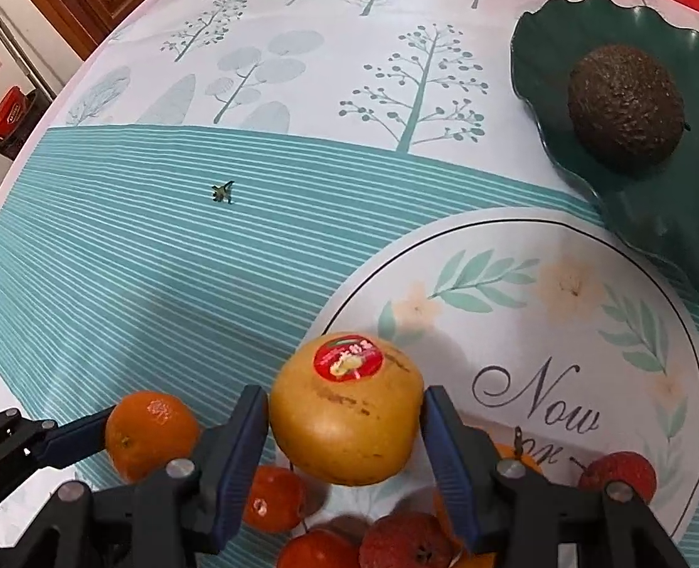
Q1. Along the viewing direction, how far away is the red sticker @ (349,359)?
A1. 4.3 inches.

Q2. Along the viewing direction, how far away is the dark green leaf-shaped dish @ (543,45)?
A2. 6.9 inches.

Q3. Along the viewing direction, how far away is the avocado @ (624,113)?
A3. 4.7 inches.

Q4. Along the viewing direction, how far away is the surface at (383,160)?
A4. 7.5 inches.

Q5. Along the viewing direction, how far away is the surface at (536,140)?
A5. 6.9 inches.

